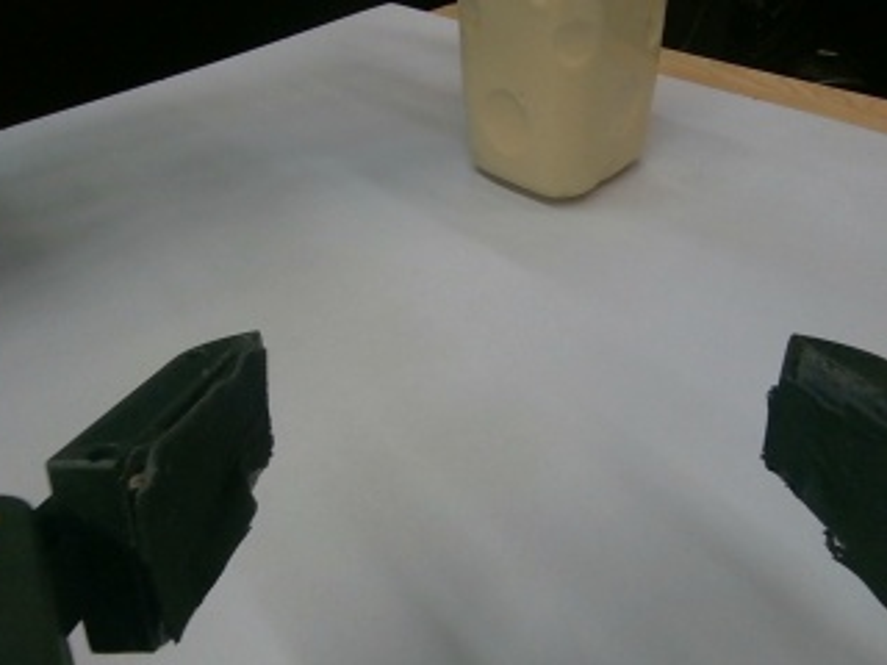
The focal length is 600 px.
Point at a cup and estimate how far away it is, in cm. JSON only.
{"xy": [564, 90], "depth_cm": 27.5}
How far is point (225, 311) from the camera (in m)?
0.280
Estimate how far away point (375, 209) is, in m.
0.334
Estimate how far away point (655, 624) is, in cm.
16.7
